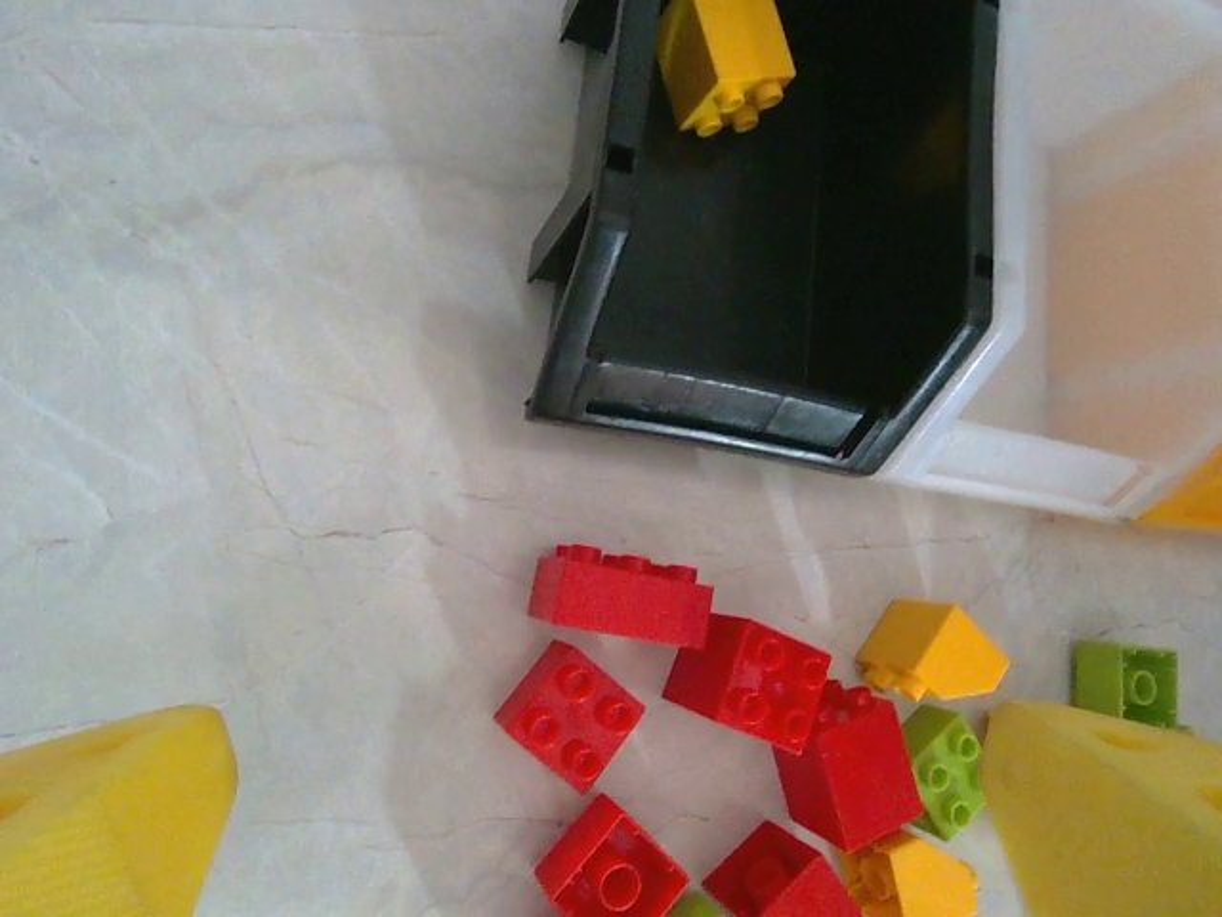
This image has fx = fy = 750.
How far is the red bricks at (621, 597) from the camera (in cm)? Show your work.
True size ≈ 2.4 cm
Edges: (615, 635), (629, 554)
Size in pixels = sqrt((629 - 615)^2 + (635 - 554)^2) = 82 px
Depth = focal length * true size / size in pixels = 750 * 2.4 / 82 = 22.0 cm
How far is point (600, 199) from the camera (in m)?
0.18
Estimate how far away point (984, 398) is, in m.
0.31
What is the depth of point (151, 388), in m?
0.21
